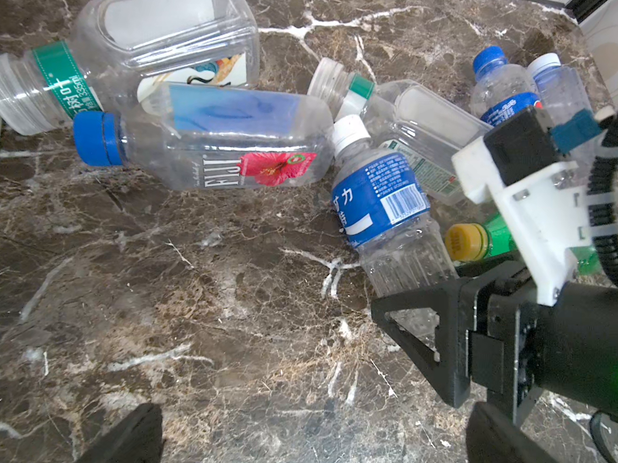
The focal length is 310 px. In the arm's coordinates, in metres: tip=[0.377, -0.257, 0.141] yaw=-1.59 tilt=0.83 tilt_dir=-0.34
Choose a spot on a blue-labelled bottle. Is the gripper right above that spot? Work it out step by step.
Blue-labelled bottle: at (504, 92)
Spot straight below the gripper: (248, 386)
Offset right in the image: about 0.231 m
Offset up in the image: about 0.253 m
Image right, in the arm's axes = (cos(yaw), sin(yaw)) = (cos(-1.59), sin(-1.59)) = (-0.019, -1.000)
Image up, in the arm's axes = (-sin(yaw), cos(yaw)) = (1.000, -0.019)
Move = offset right * image right + offset up * image up = 0.231 * (-0.019, -1.000) + 0.253 * (1.000, -0.019) = (0.249, -0.236) m
Goal = tip + move = (0.377, -0.257) + (0.249, -0.236) = (0.626, -0.493) m
Distance to move = sqrt(0.249^2 + (-0.236)^2) = 0.343 m
Lined up (within 0.02 m)? 0.343 >= 0.02, so no
